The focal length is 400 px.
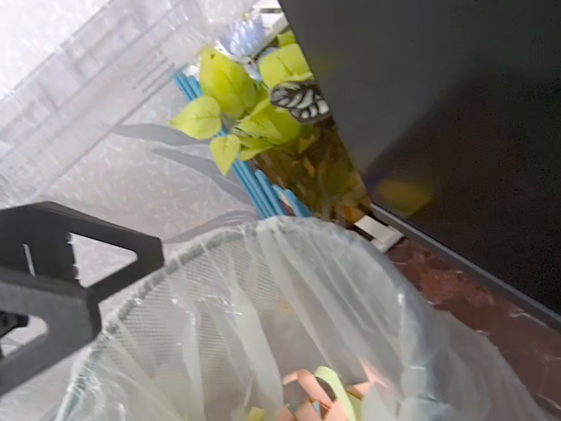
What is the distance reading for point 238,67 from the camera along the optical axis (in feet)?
1.508

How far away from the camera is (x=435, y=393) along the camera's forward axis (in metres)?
0.164

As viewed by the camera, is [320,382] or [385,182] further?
[320,382]

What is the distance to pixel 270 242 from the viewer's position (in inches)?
11.00

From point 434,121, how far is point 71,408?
0.899 ft

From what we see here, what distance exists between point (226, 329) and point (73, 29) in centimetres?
39.2

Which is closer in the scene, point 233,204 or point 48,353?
point 48,353

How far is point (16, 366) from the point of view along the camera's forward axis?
10.5cm

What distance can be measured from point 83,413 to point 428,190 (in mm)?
266

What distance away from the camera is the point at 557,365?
40.7 centimetres

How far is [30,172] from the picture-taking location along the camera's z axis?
49.2 cm

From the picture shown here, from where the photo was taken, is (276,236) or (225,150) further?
(225,150)

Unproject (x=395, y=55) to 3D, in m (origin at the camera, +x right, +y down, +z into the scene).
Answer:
(0.050, -0.066, 0.215)

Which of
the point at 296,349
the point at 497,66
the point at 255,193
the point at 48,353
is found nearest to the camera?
the point at 48,353

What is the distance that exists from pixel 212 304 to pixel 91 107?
1.114 ft

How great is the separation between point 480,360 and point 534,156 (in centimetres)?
8.3

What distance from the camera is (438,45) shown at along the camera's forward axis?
0.188 metres

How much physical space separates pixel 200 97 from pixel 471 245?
1.002ft

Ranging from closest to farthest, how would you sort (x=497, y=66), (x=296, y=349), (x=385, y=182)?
(x=497, y=66), (x=385, y=182), (x=296, y=349)

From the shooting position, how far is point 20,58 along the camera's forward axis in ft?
1.483

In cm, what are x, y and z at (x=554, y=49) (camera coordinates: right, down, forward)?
(8.1, -4.4, 15.3)

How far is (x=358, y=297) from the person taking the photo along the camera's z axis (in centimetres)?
25.3

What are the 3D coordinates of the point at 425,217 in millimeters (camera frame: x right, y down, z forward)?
(96, 7, 309)
